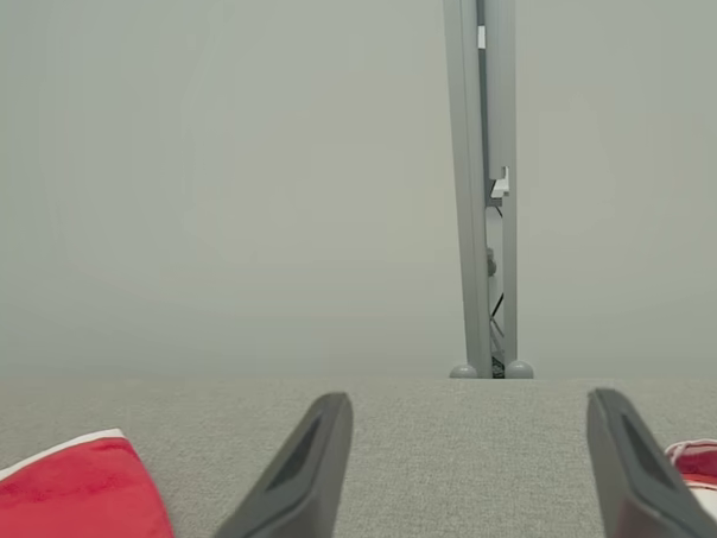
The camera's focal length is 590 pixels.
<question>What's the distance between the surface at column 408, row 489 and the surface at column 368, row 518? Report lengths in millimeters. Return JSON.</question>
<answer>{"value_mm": 32}</answer>
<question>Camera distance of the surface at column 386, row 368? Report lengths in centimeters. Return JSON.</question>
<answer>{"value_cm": 83}</answer>
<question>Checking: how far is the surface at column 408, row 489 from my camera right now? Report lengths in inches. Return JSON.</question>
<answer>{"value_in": 13}</answer>
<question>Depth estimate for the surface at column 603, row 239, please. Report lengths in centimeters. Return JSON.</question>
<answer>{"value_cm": 71}</answer>
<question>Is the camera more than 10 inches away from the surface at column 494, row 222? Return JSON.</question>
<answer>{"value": true}</answer>
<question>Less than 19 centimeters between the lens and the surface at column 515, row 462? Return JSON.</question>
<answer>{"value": false}</answer>
